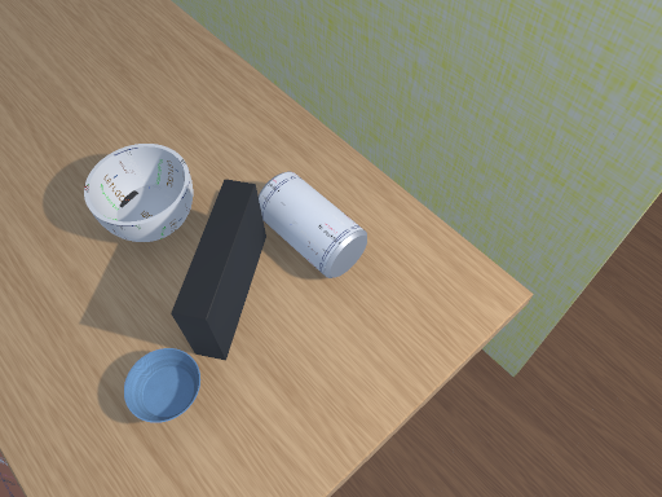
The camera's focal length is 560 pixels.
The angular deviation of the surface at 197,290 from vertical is 90 deg.
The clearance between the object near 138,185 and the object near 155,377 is 138 millimeters.
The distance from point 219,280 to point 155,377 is 135 millimeters.
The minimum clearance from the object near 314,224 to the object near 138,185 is 77 millimeters.
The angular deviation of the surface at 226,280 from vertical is 2 deg.
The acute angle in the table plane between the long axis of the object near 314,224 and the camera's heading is 43 deg.
